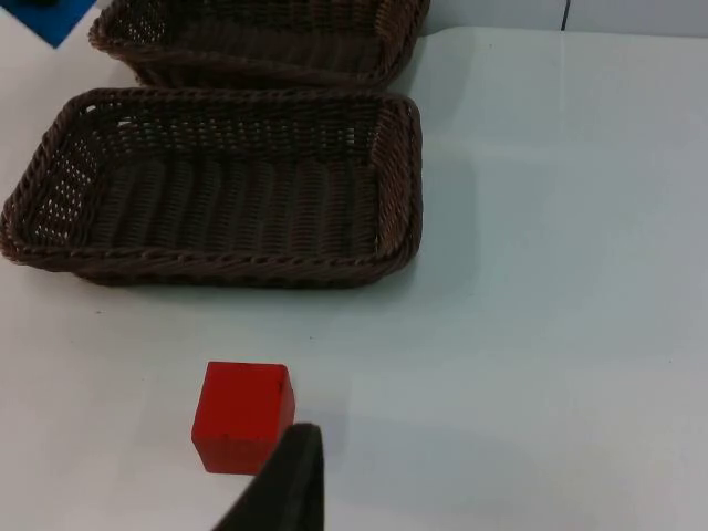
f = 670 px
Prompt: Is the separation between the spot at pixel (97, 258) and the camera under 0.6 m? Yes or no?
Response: Yes.

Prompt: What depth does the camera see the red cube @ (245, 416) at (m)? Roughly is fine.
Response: 0.38

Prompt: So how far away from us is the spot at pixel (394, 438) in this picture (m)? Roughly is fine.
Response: 0.42

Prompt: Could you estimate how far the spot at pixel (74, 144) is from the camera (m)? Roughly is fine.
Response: 0.55

